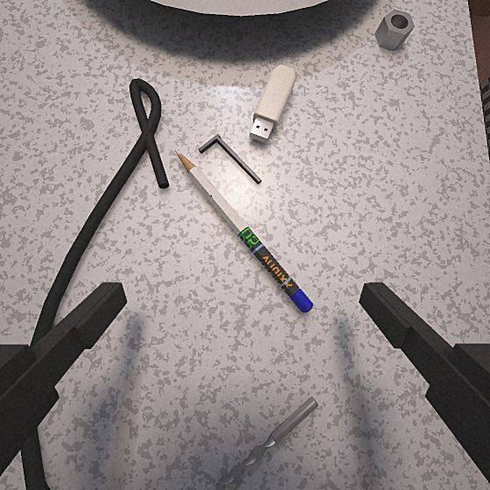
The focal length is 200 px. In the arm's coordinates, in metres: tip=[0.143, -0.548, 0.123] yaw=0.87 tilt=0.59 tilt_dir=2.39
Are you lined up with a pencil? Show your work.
Pencil: at (248, 236)
Spot straight below the gripper: (241, 288)
Error right in the image ~ 0.003 m
Error up in the image ~ 0.029 m
Image right, in the arm's axes = (cos(yaw), sin(yaw)) = (cos(0.87), sin(0.87)) = (0.645, 0.764)
Image up, in the arm's axes = (-sin(yaw), cos(yaw)) = (-0.764, 0.645)
Move = error right * image right + error up * image up = 0.003 * (0.645, 0.764) + 0.029 * (-0.764, 0.645) = (-0.020, 0.021) m
Goal = tip + move = (0.143, -0.548) + (-0.020, 0.021) = (0.123, -0.527) m
Length of the move = sqrt((-0.020)**2 + 0.021**2) = 0.029 m
Lined up (within 0.02 m)? 0.029 >= 0.02, so no
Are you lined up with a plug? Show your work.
Plug: at (272, 102)
Spot straight below the gripper: (241, 288)
Error right in the image ~ 0.018 m
Error up in the image ~ 0.113 m
Image right, in the arm's axes = (cos(yaw), sin(yaw)) = (cos(0.87), sin(0.87)) = (0.645, 0.764)
Image up, in the arm's axes = (-sin(yaw), cos(yaw)) = (-0.764, 0.645)
Move = error right * image right + error up * image up = 0.018 * (0.645, 0.764) + 0.113 * (-0.764, 0.645) = (-0.075, 0.087) m
Goal = tip + move = (0.143, -0.548) + (-0.075, 0.087) = (0.068, -0.461) m
Length of the move = sqrt((-0.075)**2 + 0.087**2) = 0.115 m
Lined up (within 0.02 m)? 0.115 >= 0.02, so no
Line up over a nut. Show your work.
Nut: at (392, 34)
Spot straight below the gripper: (241, 288)
Error right in the image ~ 0.103 m
Error up in the image ~ 0.172 m
Image right, in the arm's axes = (cos(yaw), sin(yaw)) = (cos(0.87), sin(0.87)) = (0.645, 0.764)
Image up, in the arm's axes = (-sin(yaw), cos(yaw)) = (-0.764, 0.645)
Move = error right * image right + error up * image up = 0.103 * (0.645, 0.764) + 0.172 * (-0.764, 0.645) = (-0.065, 0.190) m
Goal = tip + move = (0.143, -0.548) + (-0.065, 0.190) = (0.078, -0.358) m
Length of the move = sqrt((-0.065)**2 + 0.190**2) = 0.201 m
Already lined up (within 0.02 m)? 0.201 >= 0.02, so no
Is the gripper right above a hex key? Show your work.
Hex key: at (231, 154)
Spot straight below the gripper: (241, 288)
Error right in the image ~ -0.007 m
Error up in the image ~ 0.082 m
Image right, in the arm's axes = (cos(yaw), sin(yaw)) = (cos(0.87), sin(0.87)) = (0.645, 0.764)
Image up, in the arm's axes = (-sin(yaw), cos(yaw)) = (-0.764, 0.645)
Move = error right * image right + error up * image up = -0.007 * (0.645, 0.764) + 0.082 * (-0.764, 0.645) = (-0.067, 0.048) m
Goal = tip + move = (0.143, -0.548) + (-0.067, 0.048) = (0.076, -0.500) m
Length of the move = sqrt((-0.067)**2 + 0.048**2) = 0.082 m
Lined up (within 0.02 m)? 0.082 >= 0.02, so no
